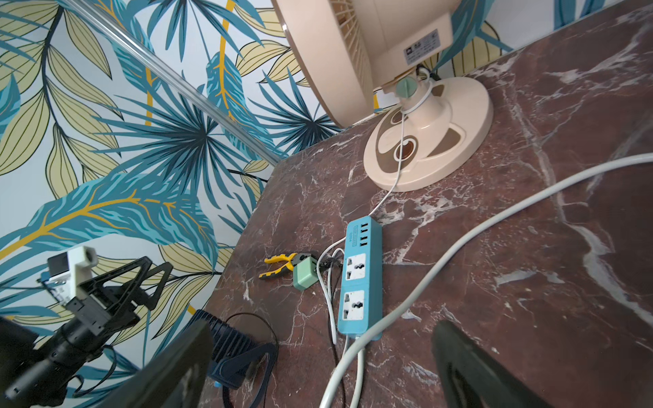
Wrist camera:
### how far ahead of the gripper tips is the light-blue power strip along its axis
Approx. 17.3 cm.

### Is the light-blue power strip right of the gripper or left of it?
Right.

